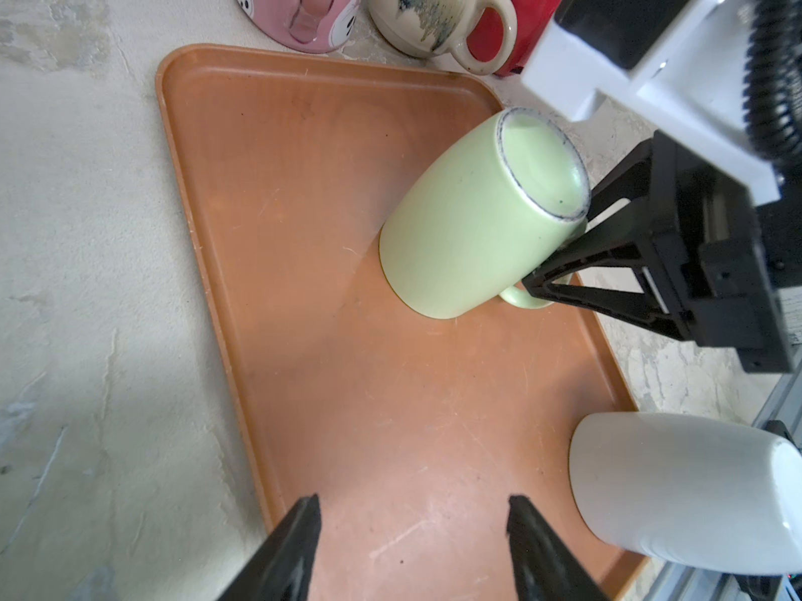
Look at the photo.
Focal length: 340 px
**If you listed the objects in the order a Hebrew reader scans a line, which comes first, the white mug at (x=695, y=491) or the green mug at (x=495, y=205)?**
the white mug

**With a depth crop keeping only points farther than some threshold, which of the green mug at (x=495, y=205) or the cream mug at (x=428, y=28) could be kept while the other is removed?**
the cream mug

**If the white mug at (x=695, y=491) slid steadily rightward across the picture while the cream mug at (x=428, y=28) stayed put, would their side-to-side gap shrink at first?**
no

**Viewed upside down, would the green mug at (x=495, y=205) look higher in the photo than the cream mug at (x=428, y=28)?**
yes

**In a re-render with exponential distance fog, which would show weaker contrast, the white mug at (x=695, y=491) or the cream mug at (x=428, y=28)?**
the cream mug

